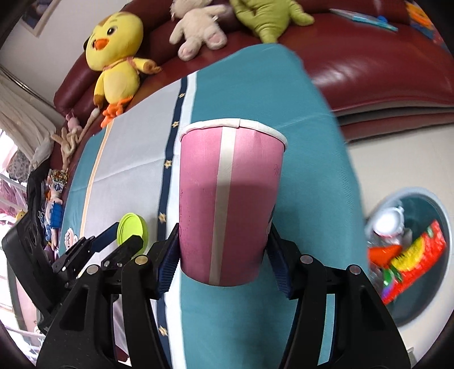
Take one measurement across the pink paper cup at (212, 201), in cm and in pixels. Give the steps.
True size ≈ 5.3 cm
Endpoints: (179, 201), (275, 203)
Size in pixels = √((275 - 179)² + (203 - 201)²) = 96 px
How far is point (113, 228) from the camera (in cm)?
18.3
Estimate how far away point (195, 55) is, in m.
0.498
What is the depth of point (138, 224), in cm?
17.5
